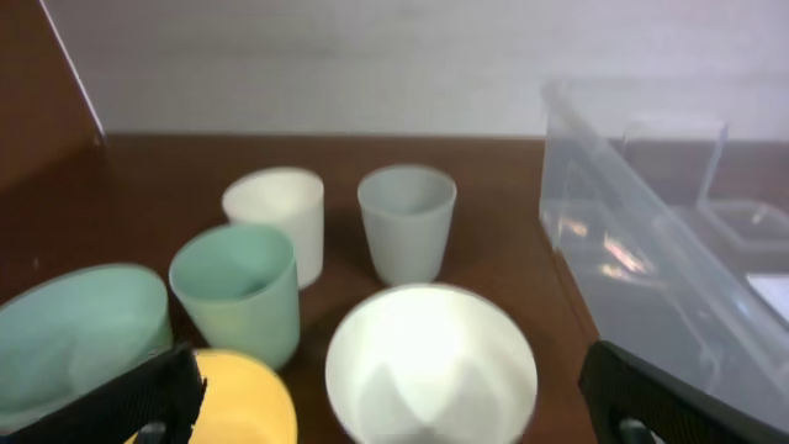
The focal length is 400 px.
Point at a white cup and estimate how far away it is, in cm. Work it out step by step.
Pixel: (275, 196)
Endpoints: (249, 174), (322, 245)
Size in pixels = √((322 − 249)² + (245 − 174)²) = 102 px
Real size ≈ 8.6 cm
Distance from the camera = focal length × real size / size in pixels = 400 × 8.6 / 102 = 33.7 cm
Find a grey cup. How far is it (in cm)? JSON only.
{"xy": [407, 191], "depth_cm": 35.4}
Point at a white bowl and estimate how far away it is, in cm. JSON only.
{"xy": [432, 370], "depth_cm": 27.6}
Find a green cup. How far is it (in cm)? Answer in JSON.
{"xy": [234, 284], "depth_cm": 29.8}
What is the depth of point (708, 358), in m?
0.16
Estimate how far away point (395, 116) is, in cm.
60.3
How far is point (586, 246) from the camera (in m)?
0.31
